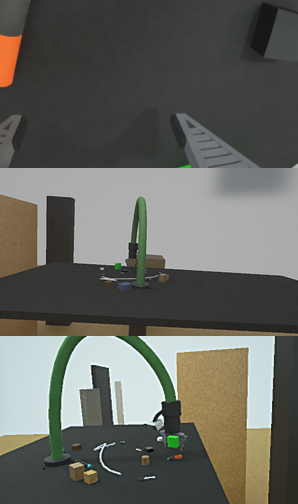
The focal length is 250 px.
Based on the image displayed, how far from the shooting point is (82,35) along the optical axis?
11.3cm

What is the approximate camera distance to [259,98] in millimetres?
155

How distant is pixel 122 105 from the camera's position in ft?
0.45

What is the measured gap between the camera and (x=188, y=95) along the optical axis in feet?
0.47

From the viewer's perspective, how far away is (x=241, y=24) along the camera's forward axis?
0.412 ft
